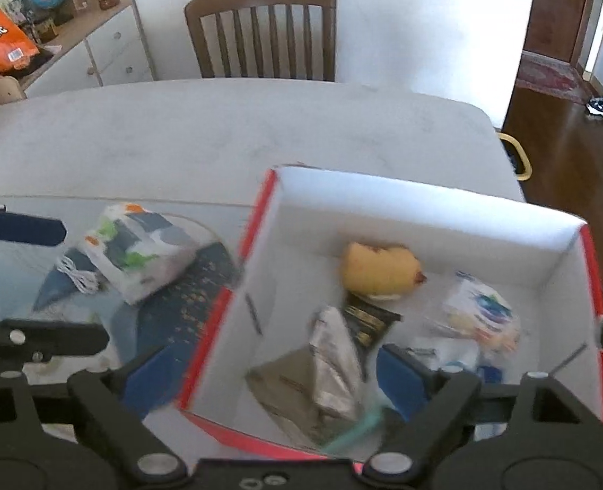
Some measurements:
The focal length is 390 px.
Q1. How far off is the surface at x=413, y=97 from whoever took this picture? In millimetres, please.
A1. It's about 578 mm away.

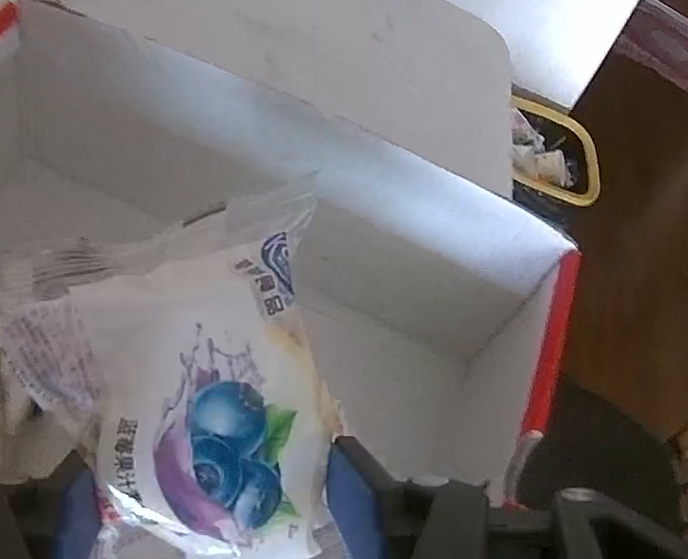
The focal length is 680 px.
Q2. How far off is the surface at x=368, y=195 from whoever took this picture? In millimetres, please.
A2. It's about 299 mm away.

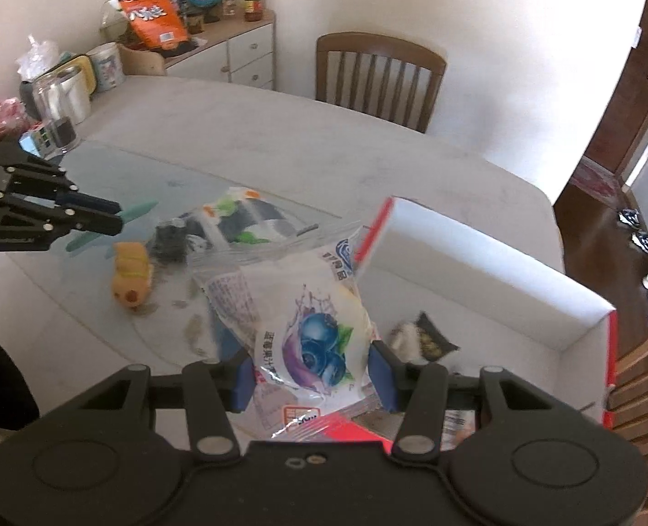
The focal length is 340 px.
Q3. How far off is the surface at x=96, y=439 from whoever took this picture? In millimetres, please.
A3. It's about 48 mm away.

